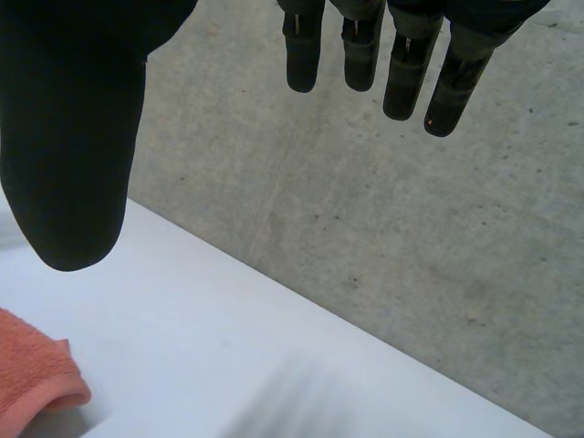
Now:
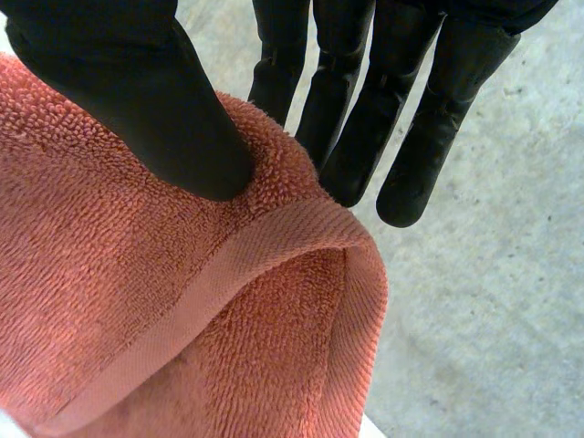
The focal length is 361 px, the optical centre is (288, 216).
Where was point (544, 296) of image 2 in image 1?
[546, 185]
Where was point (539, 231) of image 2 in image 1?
[525, 125]
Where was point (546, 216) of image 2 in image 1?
[527, 109]
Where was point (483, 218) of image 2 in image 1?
[469, 130]
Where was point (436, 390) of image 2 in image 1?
[470, 308]
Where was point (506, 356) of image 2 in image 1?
[527, 254]
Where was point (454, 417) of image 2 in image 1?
[494, 328]
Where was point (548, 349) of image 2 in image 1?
[564, 234]
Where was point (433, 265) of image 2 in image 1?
[434, 189]
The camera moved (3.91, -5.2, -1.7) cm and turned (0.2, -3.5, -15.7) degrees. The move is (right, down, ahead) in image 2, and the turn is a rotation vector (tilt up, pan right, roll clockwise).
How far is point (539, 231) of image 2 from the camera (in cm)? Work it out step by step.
Same point in image 1: (525, 125)
Lens distortion: small
Without the rotation = (525, 125) rotated by (-0.2, 3.5, 15.7) degrees = (574, 196)
Disparity in x = 574 - 539 = 35 px
Pixels from centre = 574 - 288 = 286 px
Depth = (focal length * move right - pixels from centre * move ahead) / disparity = (361 * 3.91 - 286 * (-1.7)) / 35 = (1411.51 - (-486.2)) / 35 = 1897.71 / 35 = 54.2 cm
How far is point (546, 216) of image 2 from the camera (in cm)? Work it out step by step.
Same point in image 1: (527, 109)
Lens distortion: small
Without the rotation = (527, 109) rotated by (-0.2, 3.5, 15.7) degrees = (581, 180)
Disparity in y = 180 - 216 = -36 px
Pixels from centre = 180 - 216 = -36 px
Depth = (focal length * move down - pixels from centre * move ahead) / disparity = (361 * (-5.2) - (-36) * (-1.7)) / (-36) = (-1877.2 - 61.2) / (-36) = -1938.4 / (-36) = 53.8 cm
